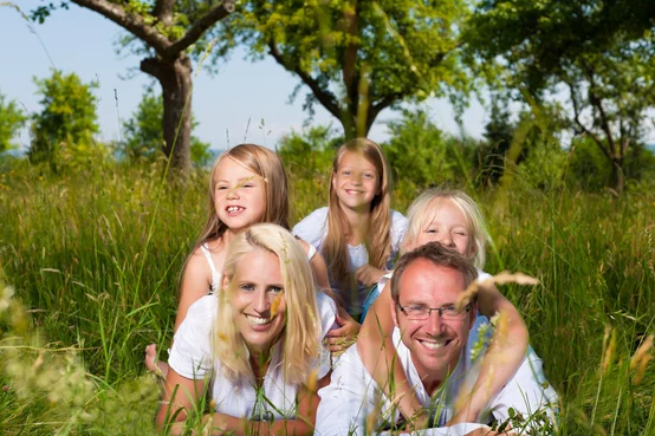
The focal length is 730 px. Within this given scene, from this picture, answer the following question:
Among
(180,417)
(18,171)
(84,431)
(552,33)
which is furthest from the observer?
(552,33)

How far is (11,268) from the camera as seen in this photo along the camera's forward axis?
12.5 ft

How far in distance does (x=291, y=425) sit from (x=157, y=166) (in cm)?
619

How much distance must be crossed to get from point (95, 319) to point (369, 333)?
169cm

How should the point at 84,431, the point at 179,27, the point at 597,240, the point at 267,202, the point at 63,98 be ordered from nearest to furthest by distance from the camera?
1. the point at 84,431
2. the point at 267,202
3. the point at 597,240
4. the point at 179,27
5. the point at 63,98

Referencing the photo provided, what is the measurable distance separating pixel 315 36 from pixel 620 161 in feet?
31.5

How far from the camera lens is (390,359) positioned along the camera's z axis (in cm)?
226

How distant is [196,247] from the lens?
131 inches

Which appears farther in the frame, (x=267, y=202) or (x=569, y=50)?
(x=569, y=50)

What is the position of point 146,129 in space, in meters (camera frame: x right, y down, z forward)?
(-9.69, -4.73, 38.88)

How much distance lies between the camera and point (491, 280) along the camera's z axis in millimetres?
1069

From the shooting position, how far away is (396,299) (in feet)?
7.28

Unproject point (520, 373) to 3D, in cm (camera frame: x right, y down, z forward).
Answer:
(65, 53, 244)

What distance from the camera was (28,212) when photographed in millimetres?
4591

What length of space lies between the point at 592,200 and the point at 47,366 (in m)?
3.89

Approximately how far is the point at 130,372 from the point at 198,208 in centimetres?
241

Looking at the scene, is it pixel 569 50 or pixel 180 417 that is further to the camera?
pixel 569 50

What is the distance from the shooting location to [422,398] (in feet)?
7.68

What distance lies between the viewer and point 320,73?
2551 centimetres

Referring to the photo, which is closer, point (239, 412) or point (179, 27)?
point (239, 412)

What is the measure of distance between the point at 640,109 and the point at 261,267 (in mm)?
26029

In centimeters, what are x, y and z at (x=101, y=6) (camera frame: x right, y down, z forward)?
(-364, -341, 1174)

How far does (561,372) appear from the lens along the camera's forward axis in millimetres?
1999
